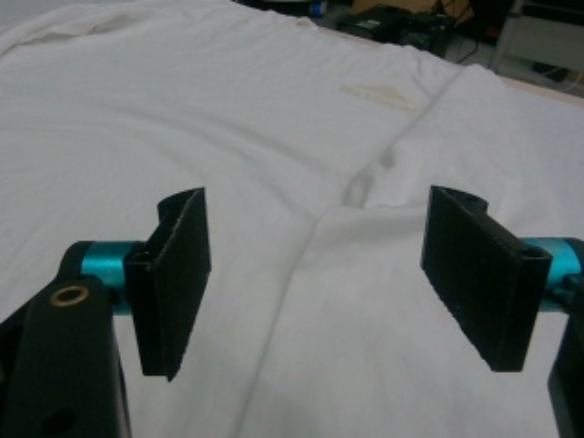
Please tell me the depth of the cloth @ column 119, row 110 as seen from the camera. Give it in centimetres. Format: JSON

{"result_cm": 33.2}

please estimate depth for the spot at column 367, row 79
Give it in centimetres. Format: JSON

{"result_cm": 40.6}

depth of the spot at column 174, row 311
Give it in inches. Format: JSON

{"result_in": 3.2}

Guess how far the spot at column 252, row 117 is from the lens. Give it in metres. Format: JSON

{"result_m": 0.334}

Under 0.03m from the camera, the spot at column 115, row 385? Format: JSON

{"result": false}

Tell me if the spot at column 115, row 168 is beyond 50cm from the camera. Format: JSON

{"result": false}

